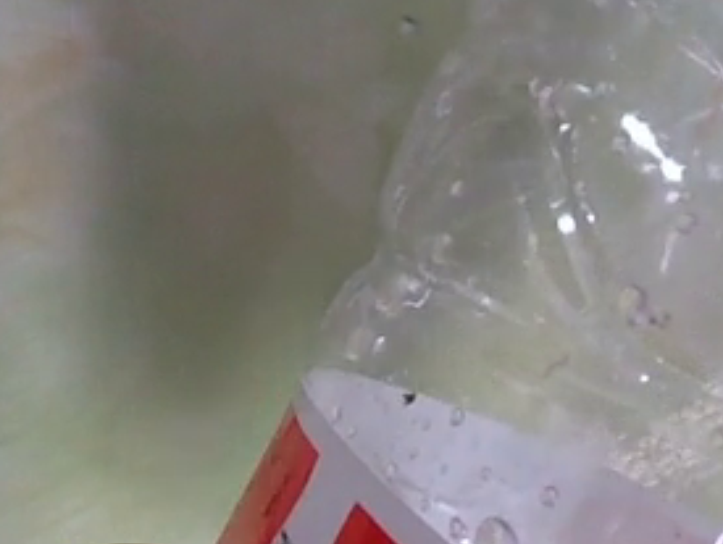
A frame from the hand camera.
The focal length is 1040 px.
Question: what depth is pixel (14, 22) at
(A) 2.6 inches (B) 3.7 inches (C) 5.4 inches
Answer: C

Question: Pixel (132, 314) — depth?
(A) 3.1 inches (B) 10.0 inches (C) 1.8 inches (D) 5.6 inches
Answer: D

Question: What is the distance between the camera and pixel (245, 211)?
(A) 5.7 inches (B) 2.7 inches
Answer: A

